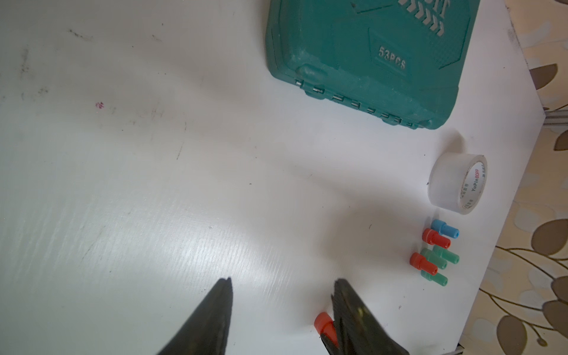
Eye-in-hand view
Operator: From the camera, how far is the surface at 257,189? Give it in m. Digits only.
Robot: 0.207
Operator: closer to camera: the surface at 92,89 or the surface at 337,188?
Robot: surface at 92,89
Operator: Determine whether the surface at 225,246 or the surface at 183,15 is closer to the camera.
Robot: surface at 183,15
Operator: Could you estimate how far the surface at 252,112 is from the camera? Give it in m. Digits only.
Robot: 0.191
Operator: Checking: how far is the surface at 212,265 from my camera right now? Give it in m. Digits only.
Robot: 0.201
